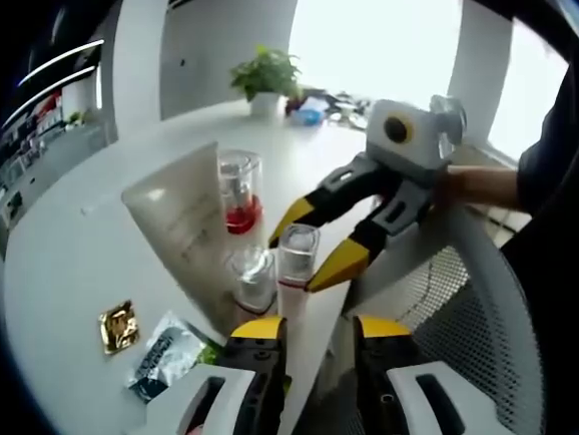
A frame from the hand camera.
Looking through the camera, the spot at 166,145 is about 63.0 cm away.
Looking through the camera, the spot at 357,208 is about 38.6 cm away.
Looking through the camera, the spot at 330,122 is about 93.6 cm away.
Looking through the camera, the spot at 430,130 is about 12.2 cm away.
Looking through the camera, the spot at 218,85 is about 225.7 cm away.
